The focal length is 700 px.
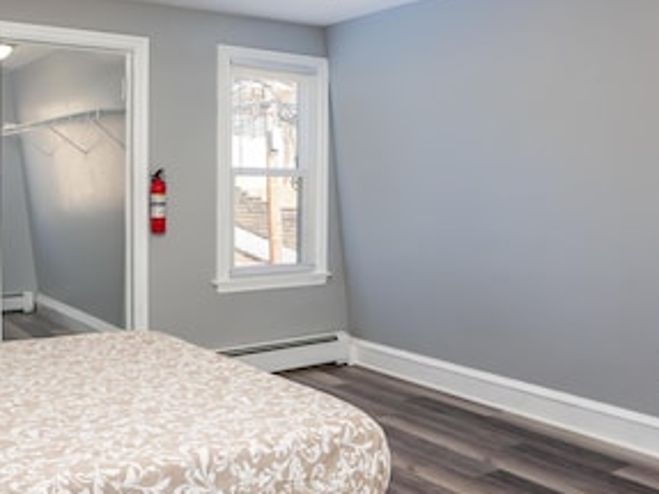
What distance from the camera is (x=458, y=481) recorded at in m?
3.24

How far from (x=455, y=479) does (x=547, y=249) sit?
141 centimetres

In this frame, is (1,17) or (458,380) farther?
(458,380)

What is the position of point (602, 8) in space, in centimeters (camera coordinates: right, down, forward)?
(132, -119, 370)

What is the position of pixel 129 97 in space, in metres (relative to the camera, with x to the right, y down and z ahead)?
(-1.25, -0.93, 4.17)

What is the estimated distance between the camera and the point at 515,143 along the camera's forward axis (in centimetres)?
410

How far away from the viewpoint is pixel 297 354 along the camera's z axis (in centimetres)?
493

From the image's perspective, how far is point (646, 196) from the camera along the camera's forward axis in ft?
11.9

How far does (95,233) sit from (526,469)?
11.5 feet

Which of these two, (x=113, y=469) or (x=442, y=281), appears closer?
(x=113, y=469)

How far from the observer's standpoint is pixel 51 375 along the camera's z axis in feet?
7.74

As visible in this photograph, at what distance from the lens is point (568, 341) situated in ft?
13.0

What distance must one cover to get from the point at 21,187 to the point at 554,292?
195 inches

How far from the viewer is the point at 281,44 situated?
482 cm

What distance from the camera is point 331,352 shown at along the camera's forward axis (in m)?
5.12

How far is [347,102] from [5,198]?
3634 millimetres

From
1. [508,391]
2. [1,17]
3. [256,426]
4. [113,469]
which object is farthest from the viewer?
[508,391]

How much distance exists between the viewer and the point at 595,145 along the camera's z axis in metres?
3.79

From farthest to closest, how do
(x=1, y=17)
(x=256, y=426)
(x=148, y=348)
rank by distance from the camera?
(x=1, y=17)
(x=148, y=348)
(x=256, y=426)

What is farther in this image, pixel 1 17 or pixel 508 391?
pixel 508 391

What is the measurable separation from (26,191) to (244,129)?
294cm

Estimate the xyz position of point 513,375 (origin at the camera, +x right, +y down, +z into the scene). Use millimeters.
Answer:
(1007, 725, 4229)

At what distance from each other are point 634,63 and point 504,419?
1.97 m
